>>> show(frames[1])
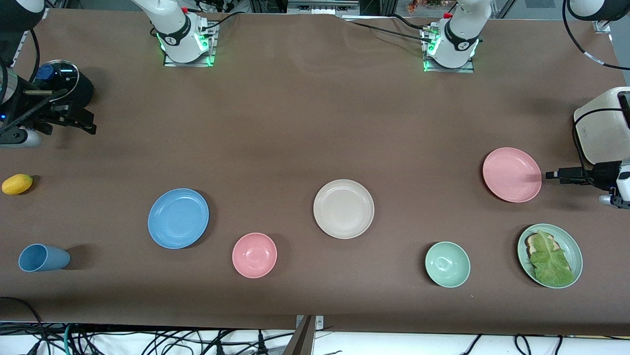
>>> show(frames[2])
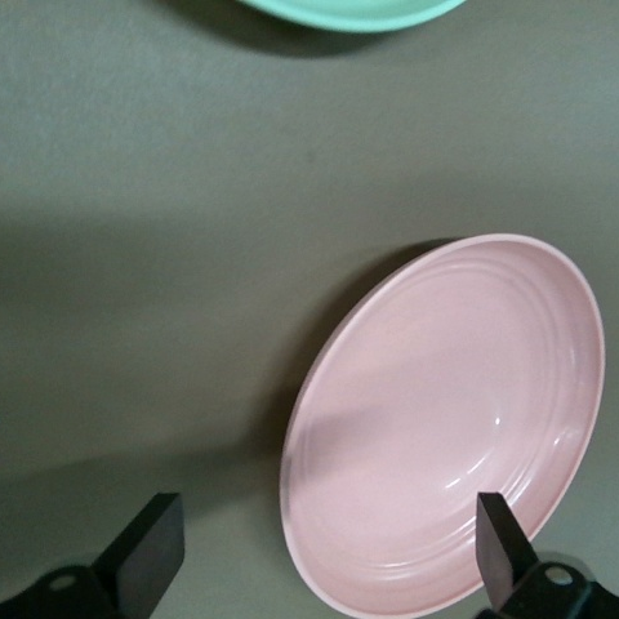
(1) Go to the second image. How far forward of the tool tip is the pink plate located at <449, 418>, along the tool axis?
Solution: The pink plate located at <449, 418> is 3.8 inches ahead.
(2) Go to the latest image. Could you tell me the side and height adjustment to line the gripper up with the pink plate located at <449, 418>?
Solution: 2.2 inches right and 0.0 inches up should do it.
